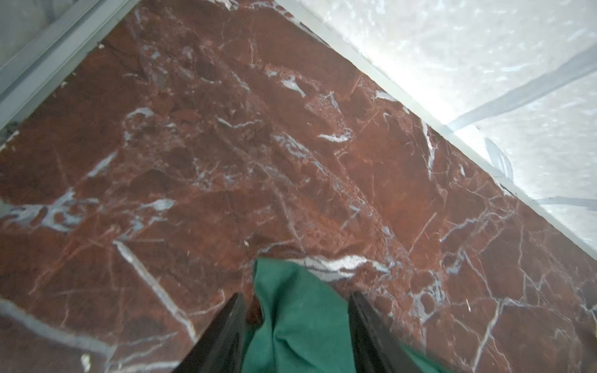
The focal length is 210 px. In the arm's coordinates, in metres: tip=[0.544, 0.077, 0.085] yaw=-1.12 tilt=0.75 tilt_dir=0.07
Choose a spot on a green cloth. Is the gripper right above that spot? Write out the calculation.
Green cloth: pixel (301, 339)
Where the gripper would land: (266, 280)
Gap right in the picture ≈ 0.026 m
Gap up in the picture ≈ -0.038 m
Picture right, in the arm's axes = (cos(yaw), sin(yaw)) = (cos(-1.12), sin(-1.12)) = (0.436, -0.900)
Picture up, in the arm's axes = (-sin(yaw), cos(yaw)) = (0.900, 0.436)
Move = gap right * picture right + gap up * picture up = 0.026 * (0.436, -0.900) + (-0.038) * (0.900, 0.436) = (-0.023, -0.040) m
Goal = tip + move = (0.544, 0.077) + (-0.023, -0.040) = (0.521, 0.037) m
Length of the move = sqrt((-0.023)^2 + (-0.040)^2) = 0.046 m
Lined up (within 0.02 m)? 0.046 >= 0.02, so no
